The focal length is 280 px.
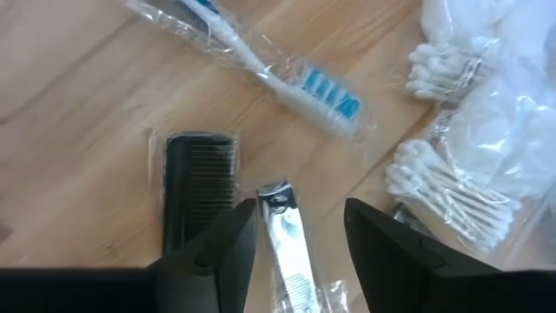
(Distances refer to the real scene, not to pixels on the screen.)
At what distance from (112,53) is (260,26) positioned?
0.062m

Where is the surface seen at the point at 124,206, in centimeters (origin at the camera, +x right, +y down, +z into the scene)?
(-6.4, 2.0, 11.6)

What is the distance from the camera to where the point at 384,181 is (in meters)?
0.142

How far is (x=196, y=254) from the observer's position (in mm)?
62

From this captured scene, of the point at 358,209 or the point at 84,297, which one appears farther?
the point at 358,209

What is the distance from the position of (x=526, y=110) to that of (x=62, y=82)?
20.4 centimetres

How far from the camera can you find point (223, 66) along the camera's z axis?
0.399 ft

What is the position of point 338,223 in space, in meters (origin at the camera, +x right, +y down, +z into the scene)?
(0.029, 0.032, 0.138)

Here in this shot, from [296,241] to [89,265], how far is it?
8.6 centimetres

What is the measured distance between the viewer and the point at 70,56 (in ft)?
0.356

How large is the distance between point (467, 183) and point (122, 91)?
0.532ft

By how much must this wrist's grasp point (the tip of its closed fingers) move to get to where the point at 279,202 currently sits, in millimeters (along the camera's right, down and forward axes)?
(-10, 0, 13)

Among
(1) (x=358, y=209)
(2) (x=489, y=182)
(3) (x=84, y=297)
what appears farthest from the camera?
(2) (x=489, y=182)

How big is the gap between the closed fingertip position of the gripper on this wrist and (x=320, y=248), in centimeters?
3.7

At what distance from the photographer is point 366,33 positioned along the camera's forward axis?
0.445 ft

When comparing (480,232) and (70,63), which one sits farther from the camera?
(480,232)

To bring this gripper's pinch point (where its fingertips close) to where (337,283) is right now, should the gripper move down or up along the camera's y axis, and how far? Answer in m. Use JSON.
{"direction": "down", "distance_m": 0.043}

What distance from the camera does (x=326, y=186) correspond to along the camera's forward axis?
135 millimetres

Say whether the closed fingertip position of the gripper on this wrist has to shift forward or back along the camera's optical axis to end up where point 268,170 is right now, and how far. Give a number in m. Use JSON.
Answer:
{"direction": "forward", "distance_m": 0.019}

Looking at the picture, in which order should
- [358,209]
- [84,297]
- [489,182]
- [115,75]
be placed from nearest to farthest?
[84,297]
[358,209]
[115,75]
[489,182]

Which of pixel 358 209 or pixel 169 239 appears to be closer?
pixel 358 209

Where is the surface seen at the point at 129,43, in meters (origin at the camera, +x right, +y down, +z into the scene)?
(-0.061, -0.047, 0.113)

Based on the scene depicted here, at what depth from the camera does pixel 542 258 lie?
0.169 metres

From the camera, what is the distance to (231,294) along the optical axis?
0.067 meters

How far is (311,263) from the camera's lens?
0.446 ft

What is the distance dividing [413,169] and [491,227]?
0.054 meters

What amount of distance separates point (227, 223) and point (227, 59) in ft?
0.246
